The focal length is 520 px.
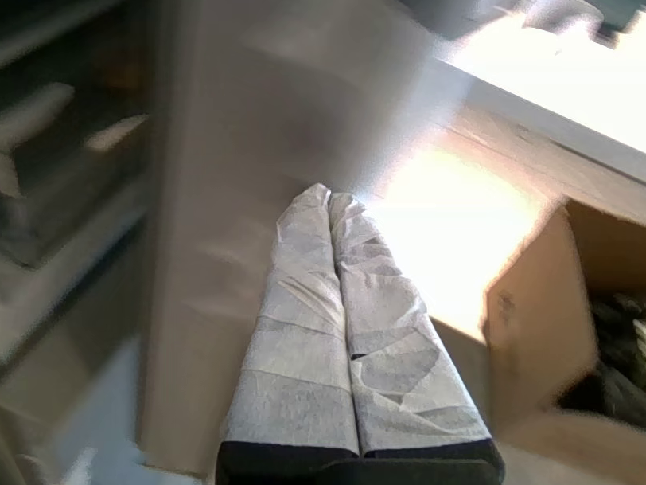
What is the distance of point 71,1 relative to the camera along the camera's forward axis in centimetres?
32.4

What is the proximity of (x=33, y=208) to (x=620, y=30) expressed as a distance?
40.24 inches

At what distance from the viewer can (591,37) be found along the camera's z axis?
0.919 meters

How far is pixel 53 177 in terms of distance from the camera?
0.368 metres

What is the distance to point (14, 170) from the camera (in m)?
0.316

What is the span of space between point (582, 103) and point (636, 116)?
0.079 m

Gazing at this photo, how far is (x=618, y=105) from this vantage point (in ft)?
2.595

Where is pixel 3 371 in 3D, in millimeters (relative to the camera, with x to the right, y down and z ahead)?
(-234, 95, 365)

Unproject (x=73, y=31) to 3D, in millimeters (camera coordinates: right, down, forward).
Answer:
(-168, -142, 336)

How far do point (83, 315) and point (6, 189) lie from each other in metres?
0.154

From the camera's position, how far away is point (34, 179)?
0.342 meters

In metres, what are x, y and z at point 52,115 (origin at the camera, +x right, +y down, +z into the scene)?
(-0.184, -0.086, 0.340)

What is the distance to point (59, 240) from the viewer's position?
0.405 meters

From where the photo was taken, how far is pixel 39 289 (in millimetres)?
393

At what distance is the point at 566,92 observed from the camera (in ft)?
2.577
